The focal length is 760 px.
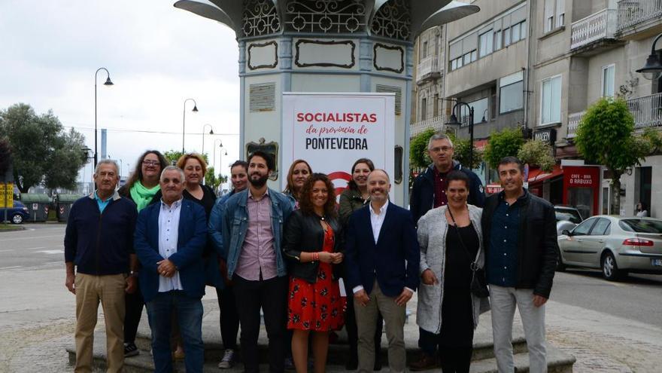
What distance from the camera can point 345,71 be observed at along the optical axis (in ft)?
29.0

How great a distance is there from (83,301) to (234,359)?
5.06 feet

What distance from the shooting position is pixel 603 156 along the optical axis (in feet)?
78.5

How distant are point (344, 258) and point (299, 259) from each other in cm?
38

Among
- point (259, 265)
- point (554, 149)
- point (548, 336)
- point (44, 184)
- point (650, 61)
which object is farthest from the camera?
point (44, 184)

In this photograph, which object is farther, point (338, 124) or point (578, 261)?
point (578, 261)

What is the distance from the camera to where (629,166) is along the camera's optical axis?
24.2m

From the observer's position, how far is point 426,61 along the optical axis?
50.3 m

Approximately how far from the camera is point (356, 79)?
29.1 ft

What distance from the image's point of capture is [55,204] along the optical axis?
52.2 metres

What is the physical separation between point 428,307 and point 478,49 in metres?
37.2

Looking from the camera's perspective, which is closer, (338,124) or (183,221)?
(183,221)

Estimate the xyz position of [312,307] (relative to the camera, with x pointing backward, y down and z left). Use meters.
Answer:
(-6.32, 1.00, 0.15)

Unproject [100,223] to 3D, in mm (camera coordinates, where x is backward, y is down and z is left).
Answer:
(-6492, 314, 1964)

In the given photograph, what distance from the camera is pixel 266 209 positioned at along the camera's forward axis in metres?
6.47

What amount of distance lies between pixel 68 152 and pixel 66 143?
2.28 metres

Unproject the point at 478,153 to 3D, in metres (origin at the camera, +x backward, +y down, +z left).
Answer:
(-39.31, -1.71, -7.62)

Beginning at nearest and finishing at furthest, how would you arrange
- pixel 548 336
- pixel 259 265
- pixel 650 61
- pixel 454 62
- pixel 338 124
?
pixel 259 265 → pixel 338 124 → pixel 548 336 → pixel 650 61 → pixel 454 62

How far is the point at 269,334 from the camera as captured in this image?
21.2ft

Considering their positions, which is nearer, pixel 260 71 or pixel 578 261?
pixel 260 71

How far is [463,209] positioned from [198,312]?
2.39 m

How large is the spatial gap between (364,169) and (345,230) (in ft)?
2.34

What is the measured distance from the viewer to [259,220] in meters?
6.42
